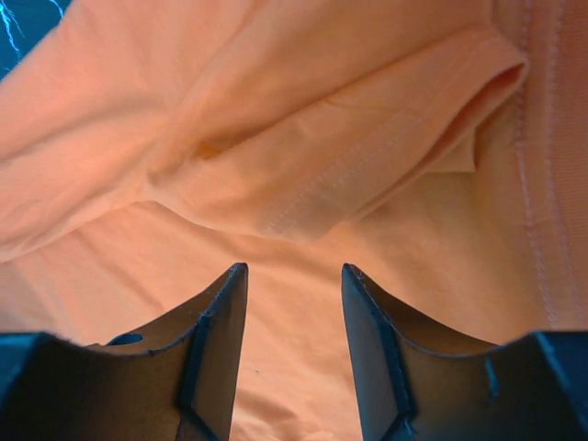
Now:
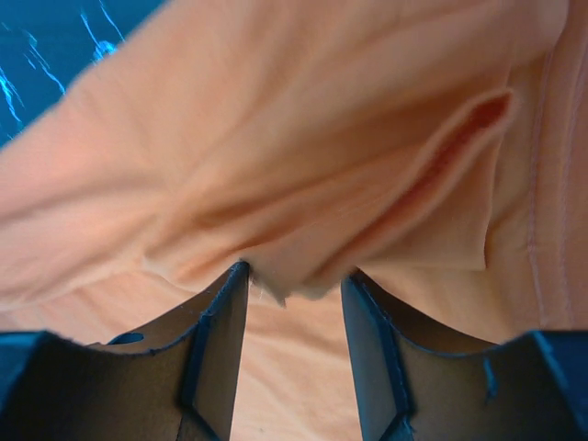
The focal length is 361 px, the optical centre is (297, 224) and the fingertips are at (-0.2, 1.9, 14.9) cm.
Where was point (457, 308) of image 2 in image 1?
[448, 219]
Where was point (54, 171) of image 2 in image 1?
[54, 101]
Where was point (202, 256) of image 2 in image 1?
[204, 188]
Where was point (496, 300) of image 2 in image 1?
[485, 205]
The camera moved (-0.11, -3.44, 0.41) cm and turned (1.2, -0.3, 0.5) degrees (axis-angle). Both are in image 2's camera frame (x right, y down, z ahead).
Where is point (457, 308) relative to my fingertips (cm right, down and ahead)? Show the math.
Match in image 1: (448, 219)
Lens distortion: small
Without the rotation = (448, 219) rotated by (-1.2, 0.3, -0.5) degrees = (450, 225)
Shift in y = 225 - 308 = -83 px
Pixels from centre = 225 - 224 = 1 px
Depth = (focal length · move down - pixels from centre · move ahead) / shift = (361 · (-3.44) - 1 · 0.41) / (-83) = (-1241.84 - 0.41) / (-83) = -1242.25 / (-83) = 15.0 cm
Right of the camera = (x - centre x) · depth / focal length = (457 - 297) · 15.0 / 361 = 6.6 cm
Down from the camera = (y - centre y) · depth / focal length = (308 - 224) · 15.0 / 361 = 3.5 cm
Offset = (right, down, depth) - fingertips = (6.6, 3.5, 15.0) - (-0.2, 1.9, 14.9) = (6.8, 1.6, 0.1) cm
Is that point where the fingertips would close? no
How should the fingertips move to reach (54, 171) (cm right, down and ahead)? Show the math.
Match in image 1: (54, 101)
Lens distortion: small
Without the rotation = (54, 101) rotated by (-1.2, 0.3, -0.5) degrees = (57, 112)
Shift in y = 112 - 171 = -59 px
Pixels from centre = 112 - 224 = -112 px
Depth = (focal length · move down - pixels from centre · move ahead) / shift = (361 · (-3.44) - (-112) · 0.41) / (-59) = (-1241.84 - (-45.92)) / (-59) = -1195.92 / (-59) = 20.3 cm
Right of the camera ≈ -13.9 cm
Down from the camera ≈ -3.0 cm
Offset = (right, down, depth) - fingertips = (-13.9, -3.0, 20.3) - (-0.2, 1.9, 14.9) = (-13.7, -4.9, 5.4) cm
Is that point where the fingertips would close? no
